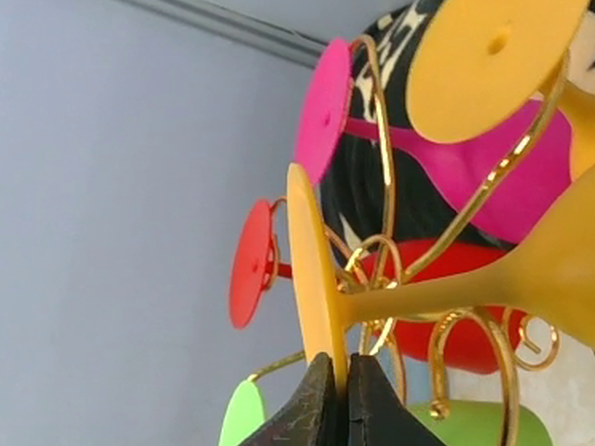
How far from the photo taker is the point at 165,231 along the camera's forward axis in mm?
871

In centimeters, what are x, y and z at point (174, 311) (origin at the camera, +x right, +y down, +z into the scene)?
(-16.6, 12.2, 86.9)

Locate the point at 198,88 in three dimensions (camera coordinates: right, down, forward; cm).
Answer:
(-13.3, -18.2, 89.4)

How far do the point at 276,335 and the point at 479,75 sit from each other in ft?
2.450

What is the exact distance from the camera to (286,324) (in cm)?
91.5

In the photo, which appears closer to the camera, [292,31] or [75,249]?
[75,249]

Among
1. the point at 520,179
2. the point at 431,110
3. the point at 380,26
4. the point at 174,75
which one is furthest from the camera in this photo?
the point at 174,75

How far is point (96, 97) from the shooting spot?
2.802ft

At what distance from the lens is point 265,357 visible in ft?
2.965

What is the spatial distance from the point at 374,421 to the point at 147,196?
2.629ft

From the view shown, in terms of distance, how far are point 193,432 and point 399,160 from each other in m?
0.518

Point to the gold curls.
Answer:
(503,370)

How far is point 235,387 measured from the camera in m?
0.888

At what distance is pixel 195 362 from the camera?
0.874 metres

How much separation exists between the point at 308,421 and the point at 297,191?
0.066 m

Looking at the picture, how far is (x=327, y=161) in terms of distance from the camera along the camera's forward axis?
28.9 centimetres

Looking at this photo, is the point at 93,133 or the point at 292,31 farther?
the point at 292,31

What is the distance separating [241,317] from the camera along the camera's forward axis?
1.159ft
